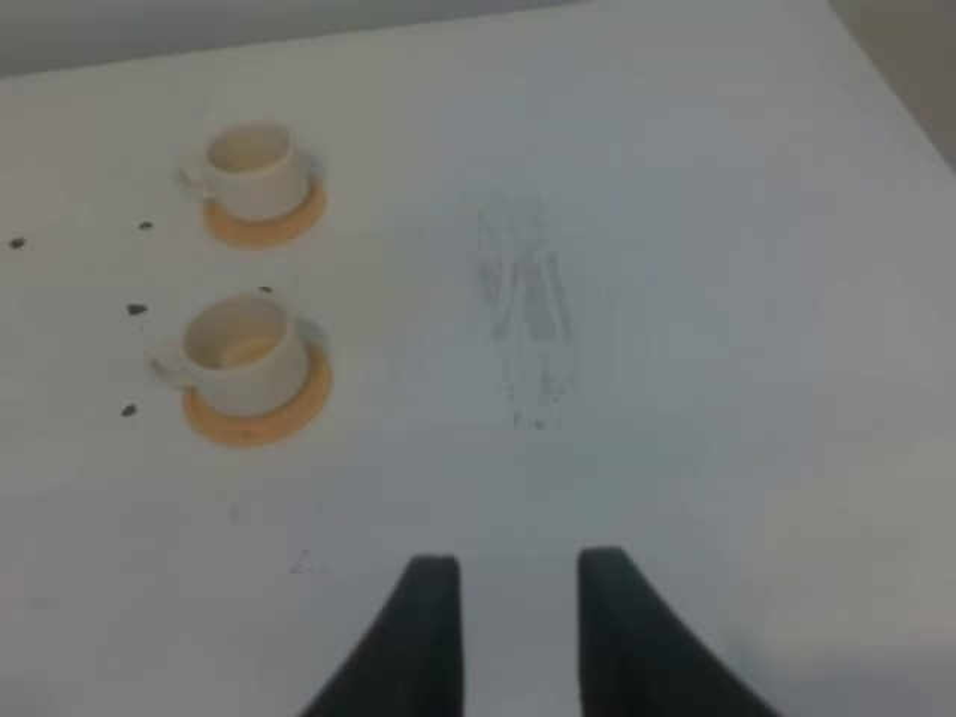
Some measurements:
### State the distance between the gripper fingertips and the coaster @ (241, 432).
0.323 m

